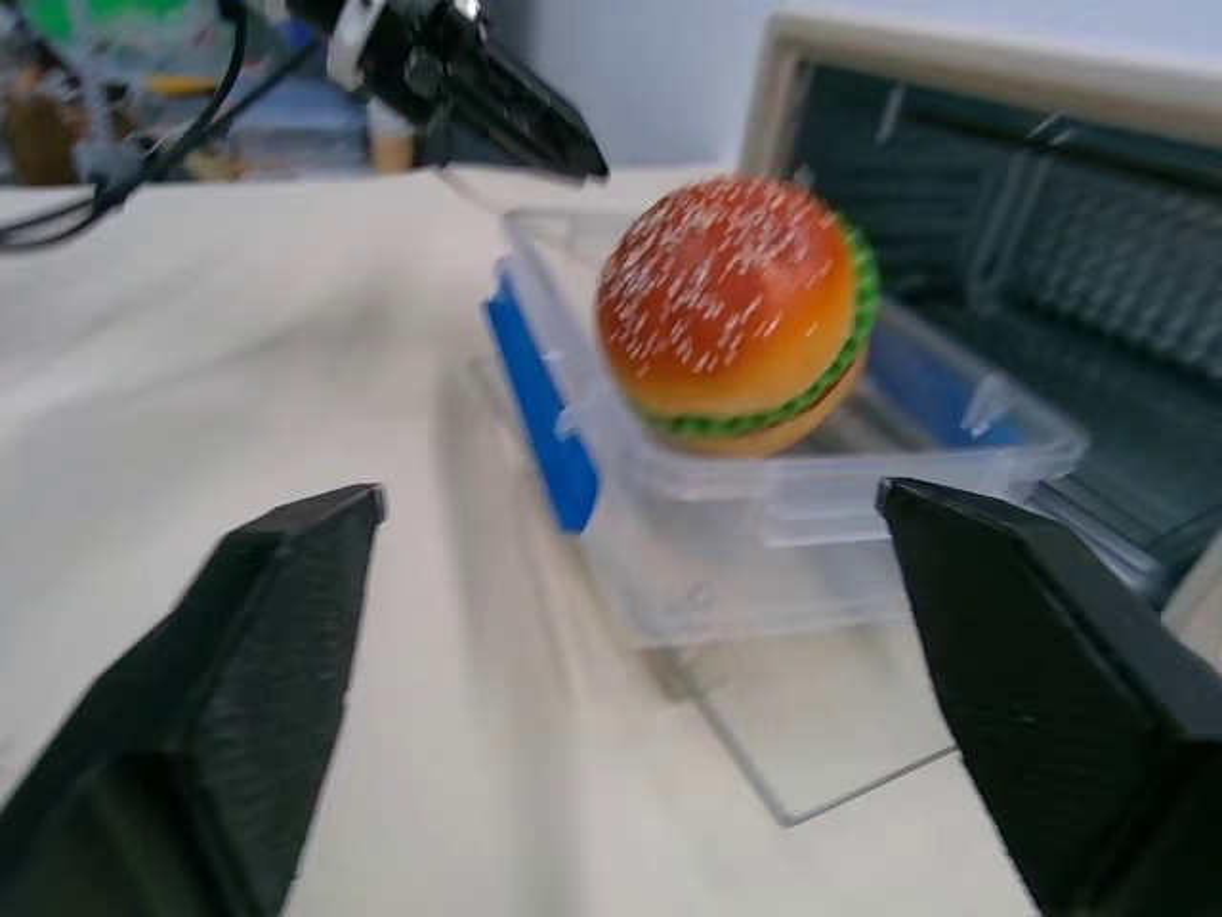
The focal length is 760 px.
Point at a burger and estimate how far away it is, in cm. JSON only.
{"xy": [736, 306], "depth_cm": 21.3}
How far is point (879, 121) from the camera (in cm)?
37.1
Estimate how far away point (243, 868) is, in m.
0.062
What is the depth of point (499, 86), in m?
0.293
